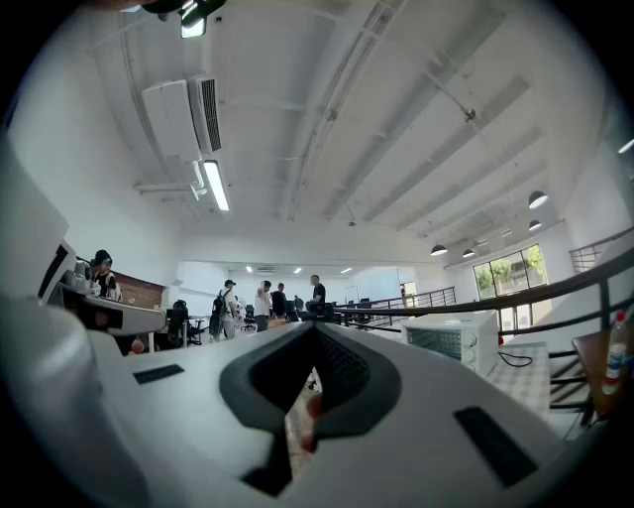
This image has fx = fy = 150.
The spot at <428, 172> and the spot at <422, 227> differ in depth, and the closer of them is the spot at <428, 172>.
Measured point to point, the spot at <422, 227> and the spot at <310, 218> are 4.29 m apart.
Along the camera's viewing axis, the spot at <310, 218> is 4.38 m out.
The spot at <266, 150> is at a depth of 2.13 m.
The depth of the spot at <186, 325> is 2.46 m.
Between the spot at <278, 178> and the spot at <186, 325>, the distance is 3.78 m.
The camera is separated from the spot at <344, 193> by 3.51 m.
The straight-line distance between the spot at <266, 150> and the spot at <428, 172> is 3.39 m.
